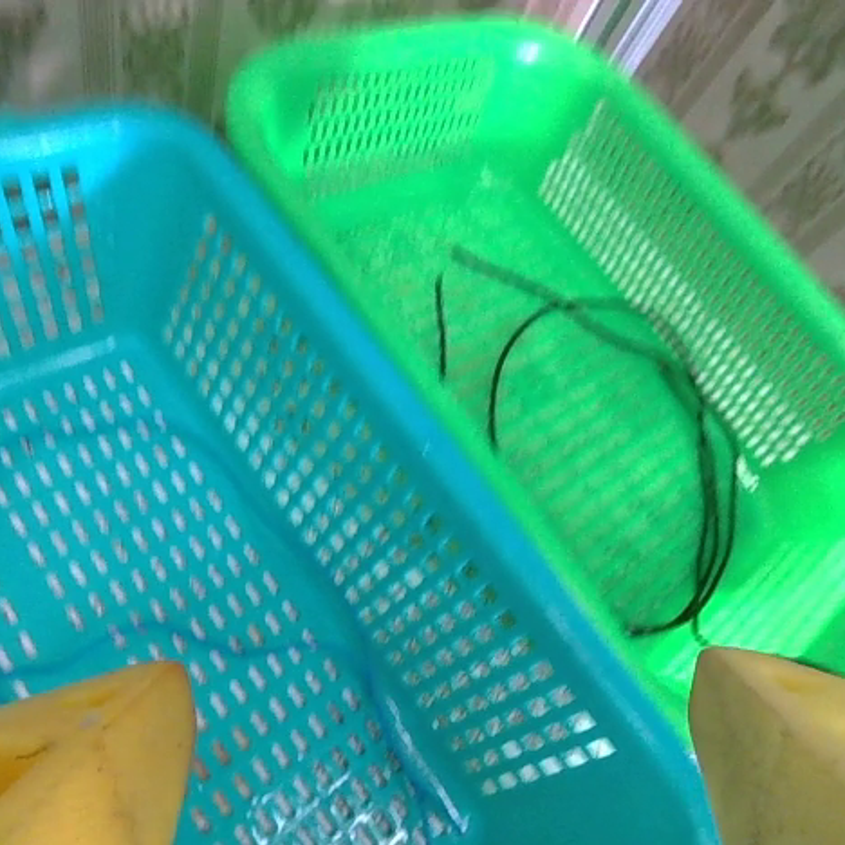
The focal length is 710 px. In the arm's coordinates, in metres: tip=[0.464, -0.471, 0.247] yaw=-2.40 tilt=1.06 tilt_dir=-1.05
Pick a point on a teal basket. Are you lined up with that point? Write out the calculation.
Teal basket: pixel (387, 473)
Spot straight below the gripper: (235, 813)
Error right in the image ≈ 0.029 m
Error up in the image ≈ 0.106 m
Image right, in the arm's axes = (cos(yaw), sin(yaw)) = (cos(-2.40), sin(-2.40)) = (-0.737, -0.675)
Image up, in the arm's axes = (-sin(yaw), cos(yaw)) = (0.675, -0.737)
Move = error right × image right + error up × image up = 0.029 × (-0.737, -0.675) + 0.106 × (0.675, -0.737) = (0.050, -0.098) m
Goal = tip + move = (0.464, -0.471) + (0.050, -0.098) = (0.514, -0.569) m
Length of the move = √(0.050² + (-0.098)²) = 0.110 m
Lined up (within 0.02 m)? 0.110 ≥ 0.02, so no
